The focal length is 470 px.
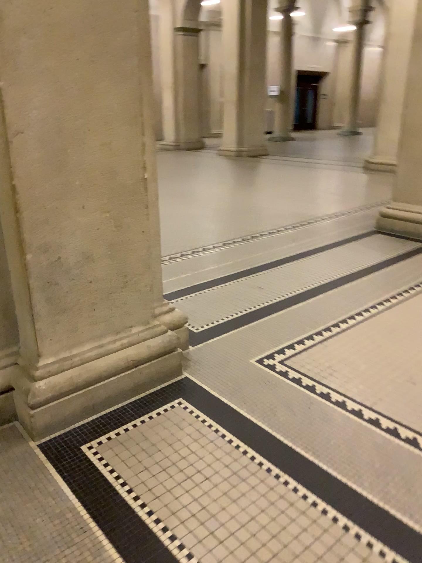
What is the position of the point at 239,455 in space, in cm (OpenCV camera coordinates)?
(11, 66, 172)

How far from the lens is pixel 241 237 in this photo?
4.48m

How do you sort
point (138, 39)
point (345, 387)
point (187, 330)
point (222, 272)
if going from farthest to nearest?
point (222, 272) → point (187, 330) → point (345, 387) → point (138, 39)

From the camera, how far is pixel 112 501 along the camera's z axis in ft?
4.94

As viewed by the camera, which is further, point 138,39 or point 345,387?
point 345,387

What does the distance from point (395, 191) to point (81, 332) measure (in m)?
4.01

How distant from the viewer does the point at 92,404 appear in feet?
6.40

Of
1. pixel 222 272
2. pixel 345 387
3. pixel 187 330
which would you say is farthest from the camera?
pixel 222 272

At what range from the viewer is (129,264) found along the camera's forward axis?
198 centimetres

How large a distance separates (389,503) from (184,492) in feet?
2.17

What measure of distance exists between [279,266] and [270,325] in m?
1.08

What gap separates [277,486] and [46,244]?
1176 millimetres

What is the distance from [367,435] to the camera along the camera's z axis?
182cm

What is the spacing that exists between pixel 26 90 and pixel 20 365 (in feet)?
3.45

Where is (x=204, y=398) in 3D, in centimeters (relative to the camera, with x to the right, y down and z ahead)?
(-3, 54, 206)

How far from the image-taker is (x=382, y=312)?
9.61ft

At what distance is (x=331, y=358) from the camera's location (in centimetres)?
240

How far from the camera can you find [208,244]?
4270 mm

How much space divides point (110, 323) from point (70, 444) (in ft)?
1.63

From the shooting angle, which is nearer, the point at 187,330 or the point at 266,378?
the point at 266,378

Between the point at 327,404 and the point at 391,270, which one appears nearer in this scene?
the point at 327,404

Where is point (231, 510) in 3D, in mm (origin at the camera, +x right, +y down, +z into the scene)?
(66, 743, 1482)

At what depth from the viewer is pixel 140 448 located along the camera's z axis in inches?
68.7
